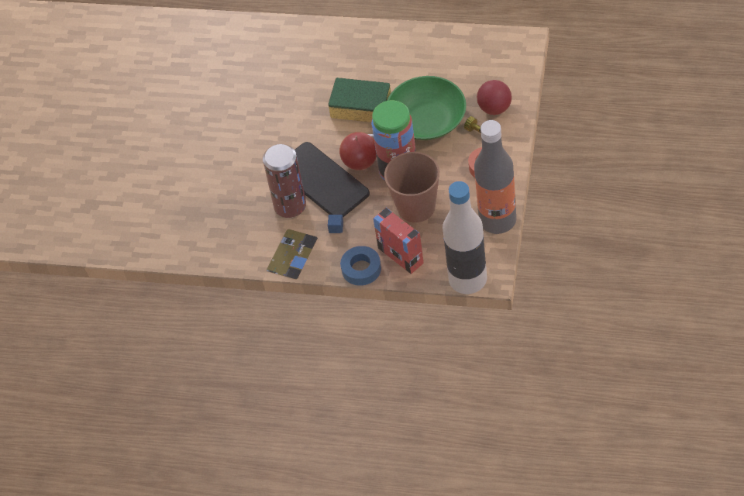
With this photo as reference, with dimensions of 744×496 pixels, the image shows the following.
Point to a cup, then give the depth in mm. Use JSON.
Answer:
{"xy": [413, 185], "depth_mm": 3208}

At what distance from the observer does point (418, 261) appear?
10.249ft

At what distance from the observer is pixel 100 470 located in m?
4.054

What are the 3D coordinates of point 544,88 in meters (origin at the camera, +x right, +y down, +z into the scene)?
(0.389, -0.359, 4.516)

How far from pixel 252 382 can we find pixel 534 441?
60.0 centimetres

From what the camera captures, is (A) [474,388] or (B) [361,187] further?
(A) [474,388]

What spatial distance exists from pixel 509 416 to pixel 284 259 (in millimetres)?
1011

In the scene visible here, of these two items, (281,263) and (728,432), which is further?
(728,432)

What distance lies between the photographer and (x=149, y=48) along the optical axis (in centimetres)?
345.7

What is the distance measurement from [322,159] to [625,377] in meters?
1.071

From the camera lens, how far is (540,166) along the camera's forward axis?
439.1cm

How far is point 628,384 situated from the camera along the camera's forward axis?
13.292ft

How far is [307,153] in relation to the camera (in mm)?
3281

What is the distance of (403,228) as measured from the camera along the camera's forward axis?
3.083 m

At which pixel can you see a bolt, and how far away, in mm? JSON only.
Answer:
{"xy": [472, 125], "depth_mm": 3271}

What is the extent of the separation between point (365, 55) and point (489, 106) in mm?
264

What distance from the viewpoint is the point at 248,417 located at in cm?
409.3

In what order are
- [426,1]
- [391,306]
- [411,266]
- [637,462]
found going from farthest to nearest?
[426,1]
[391,306]
[637,462]
[411,266]

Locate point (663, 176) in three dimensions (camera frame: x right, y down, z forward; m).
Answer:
(0.632, -0.156, 4.344)
